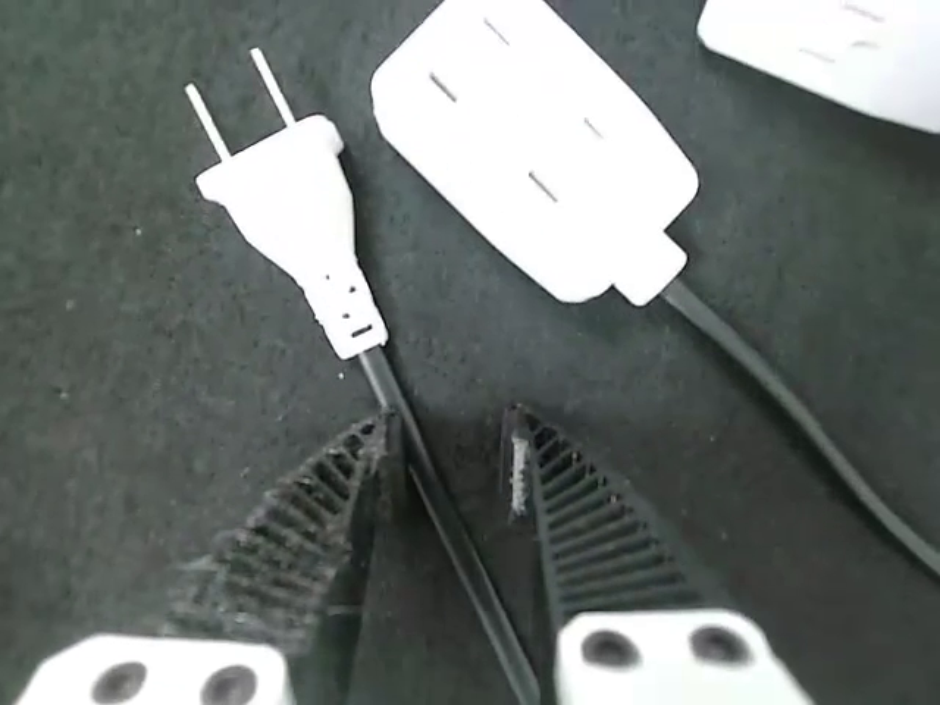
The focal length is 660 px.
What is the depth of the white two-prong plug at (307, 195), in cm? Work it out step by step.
True size ≈ 2.1 cm
Endpoints: (251, 243), (341, 167)
Size in the image = √((341 − 251)² + (243 − 167)²) = 118 px
Depth = focal length × true size ÷ size in the image = 660 × 2.1 ÷ 118 = 11.7 cm
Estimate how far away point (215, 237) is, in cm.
12.1
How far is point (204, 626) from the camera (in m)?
0.082
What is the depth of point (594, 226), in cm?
10.6
